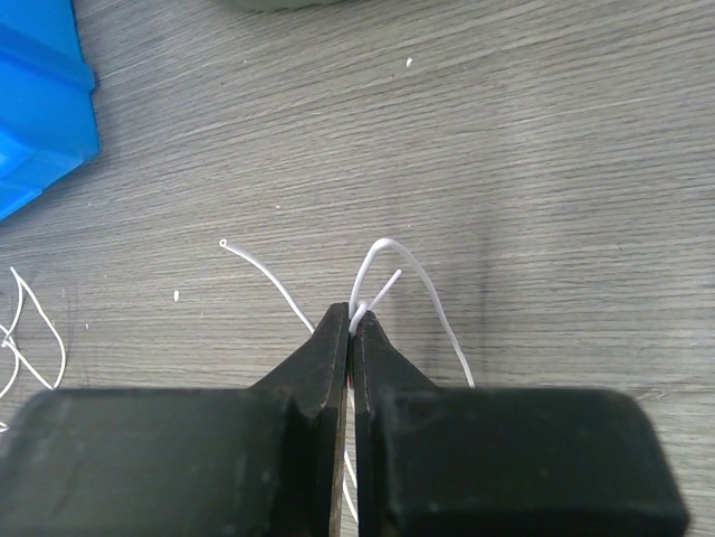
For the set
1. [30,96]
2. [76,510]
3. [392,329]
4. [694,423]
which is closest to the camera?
[76,510]

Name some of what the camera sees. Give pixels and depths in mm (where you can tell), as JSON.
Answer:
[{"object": "thin white wire strand", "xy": [366, 262]}, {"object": "grey wood-grain table", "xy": [536, 135], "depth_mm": 171}]

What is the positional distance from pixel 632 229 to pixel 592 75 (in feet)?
0.197

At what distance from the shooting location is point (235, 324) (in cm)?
22.8

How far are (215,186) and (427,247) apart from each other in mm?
123

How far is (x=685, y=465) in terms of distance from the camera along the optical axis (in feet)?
0.486

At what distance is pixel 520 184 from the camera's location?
17.3cm

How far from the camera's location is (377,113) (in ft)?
0.652

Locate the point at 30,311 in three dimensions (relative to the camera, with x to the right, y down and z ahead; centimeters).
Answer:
(-22.9, 3.0, 30.1)

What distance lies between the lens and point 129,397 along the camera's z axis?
0.112ft

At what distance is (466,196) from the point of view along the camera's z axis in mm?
181

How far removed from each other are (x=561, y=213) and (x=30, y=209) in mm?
339

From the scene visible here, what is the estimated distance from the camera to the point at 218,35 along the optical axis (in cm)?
23.9

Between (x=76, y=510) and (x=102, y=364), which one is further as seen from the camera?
(x=102, y=364)

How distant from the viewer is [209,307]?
0.236 meters

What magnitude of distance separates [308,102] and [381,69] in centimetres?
3.9

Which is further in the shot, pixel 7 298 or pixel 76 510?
pixel 7 298

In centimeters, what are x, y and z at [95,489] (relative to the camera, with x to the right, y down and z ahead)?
(-1.8, 1.5, 3.0)
